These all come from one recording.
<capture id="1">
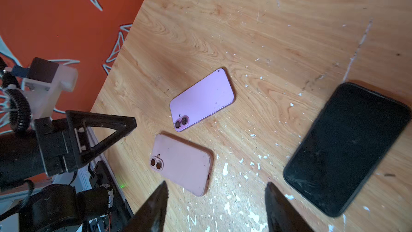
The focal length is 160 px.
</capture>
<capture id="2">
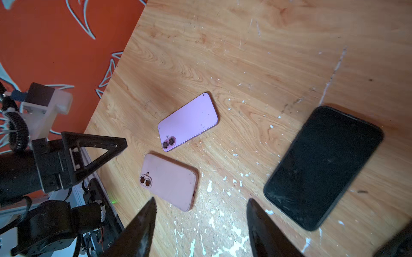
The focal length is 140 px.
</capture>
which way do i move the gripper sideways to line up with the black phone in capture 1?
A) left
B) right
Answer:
B
